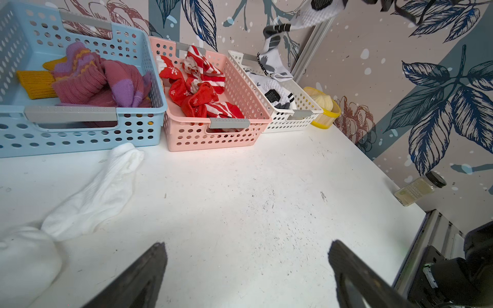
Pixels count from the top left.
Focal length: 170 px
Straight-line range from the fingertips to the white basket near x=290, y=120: 42 cm.
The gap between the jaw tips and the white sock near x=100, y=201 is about 21 cm.
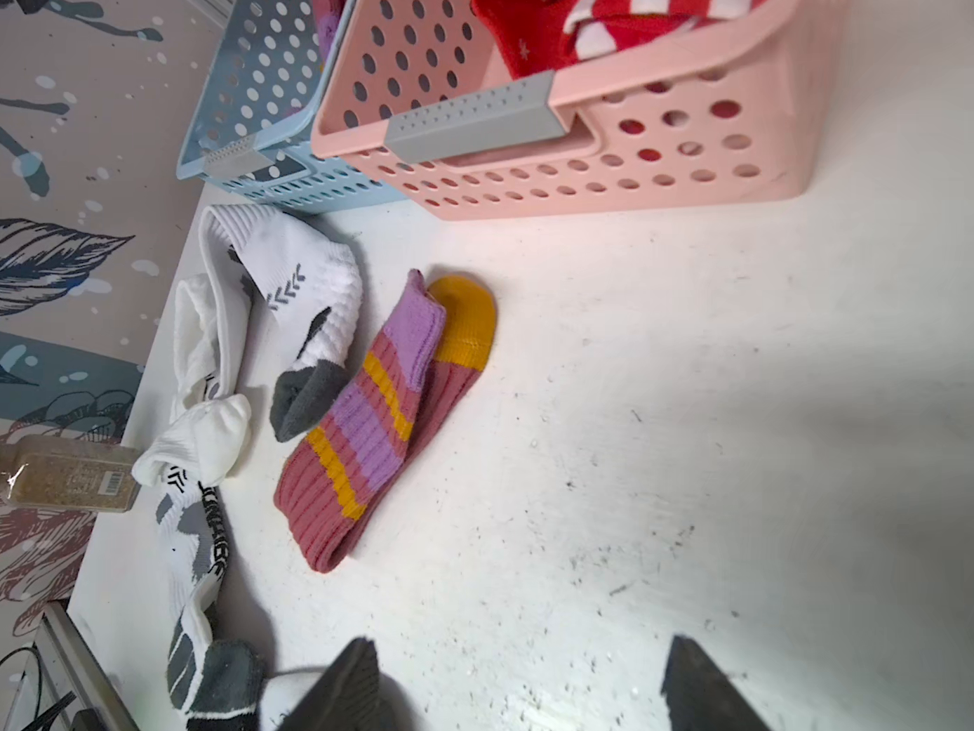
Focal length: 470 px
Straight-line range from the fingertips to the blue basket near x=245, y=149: 30 cm.
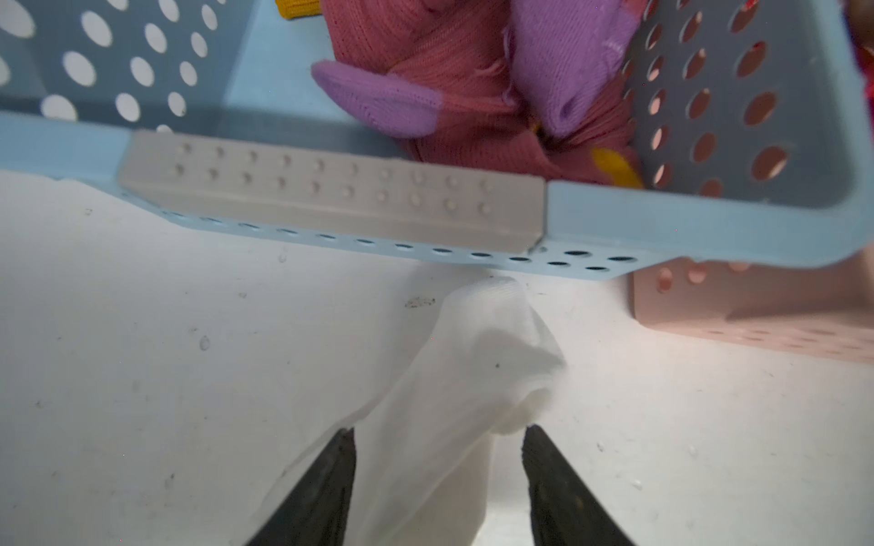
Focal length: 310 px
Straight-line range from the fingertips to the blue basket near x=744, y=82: 13 cm.
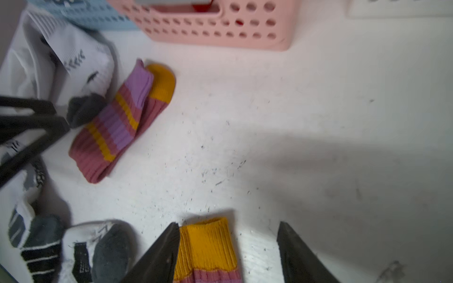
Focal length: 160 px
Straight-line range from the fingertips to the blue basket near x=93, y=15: 33 cm.
